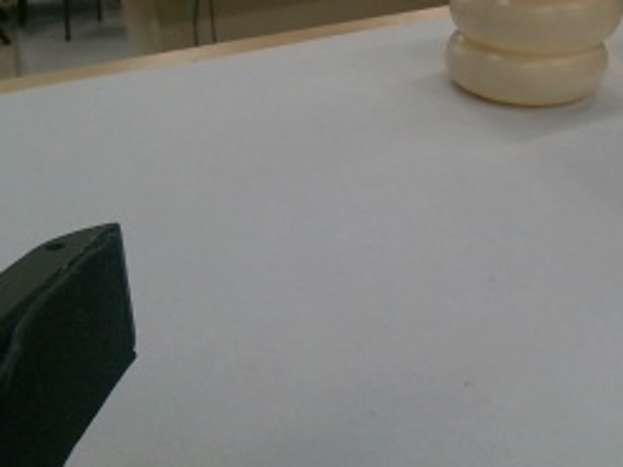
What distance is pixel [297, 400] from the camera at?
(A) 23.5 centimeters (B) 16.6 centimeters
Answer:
(B) 16.6 centimeters
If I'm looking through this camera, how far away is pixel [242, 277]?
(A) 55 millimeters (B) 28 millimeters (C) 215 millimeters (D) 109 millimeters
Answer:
(C) 215 millimeters
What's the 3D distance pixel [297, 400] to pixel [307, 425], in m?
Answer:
0.009 meters
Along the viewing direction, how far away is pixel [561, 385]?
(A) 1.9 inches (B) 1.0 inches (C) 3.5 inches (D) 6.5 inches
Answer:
(D) 6.5 inches
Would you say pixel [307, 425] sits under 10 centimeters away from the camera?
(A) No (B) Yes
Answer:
(A) No
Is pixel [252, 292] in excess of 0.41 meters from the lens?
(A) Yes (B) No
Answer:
(B) No
